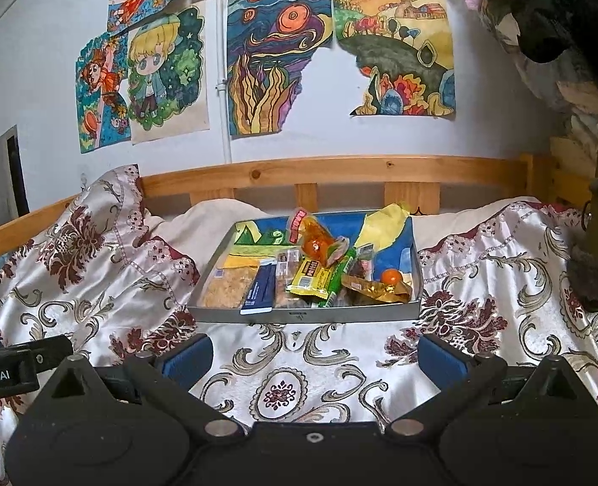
- the surface at (153, 14) vs the small orange ball at (391, 276) nearer camera: The small orange ball at (391, 276).
- viewer distance to the flat dark-blue packet at (262, 292): 458 mm.
- the glossy yellow packet at (312, 282) distance from viewpoint: 437 mm.
- estimated depth of the pale cracker slab at (227, 291): 495 mm.
- 3D distance between the wooden rail at (354, 170) and the glossy yellow packet at (312, 282): 284 mm.
- the shiny satin bedspread at (481, 273) depth from viewpoint: 399 mm.
- the shallow grey metal tray at (303, 316) z-depth: 419 mm.
- the wooden rail at (354, 170) distance from lens: 618 mm.
